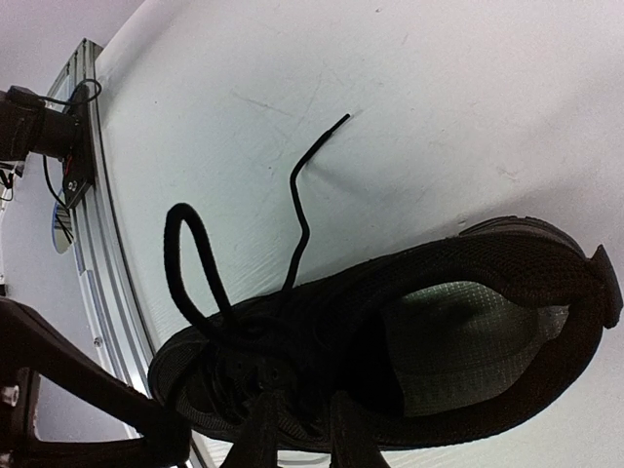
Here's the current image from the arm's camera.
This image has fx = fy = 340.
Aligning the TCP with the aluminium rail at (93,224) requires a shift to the left.
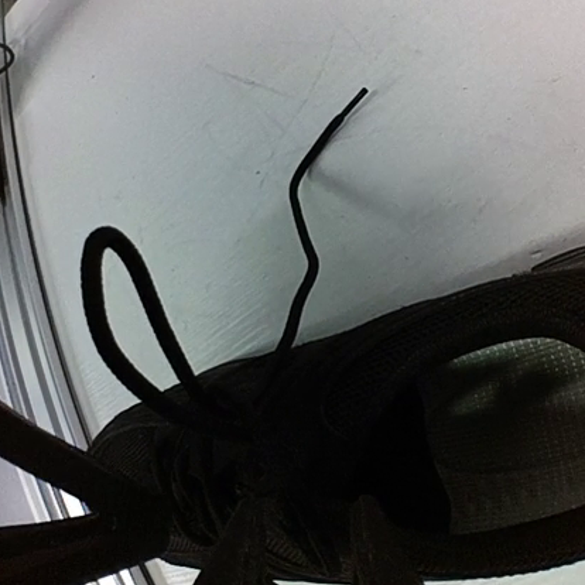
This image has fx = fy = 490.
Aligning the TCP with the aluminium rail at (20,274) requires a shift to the left.
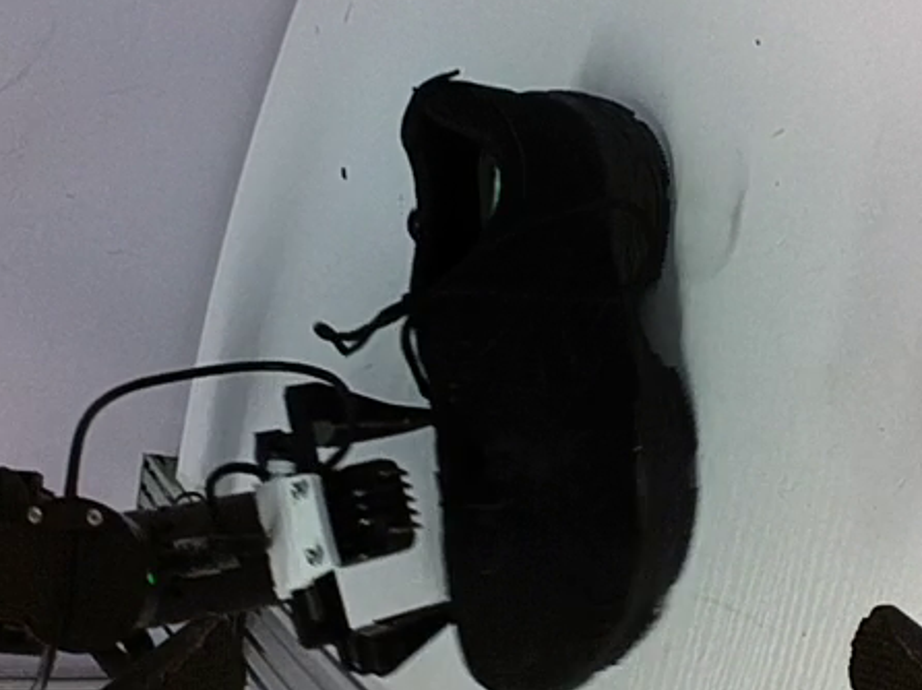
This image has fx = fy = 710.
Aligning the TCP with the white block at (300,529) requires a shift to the left.
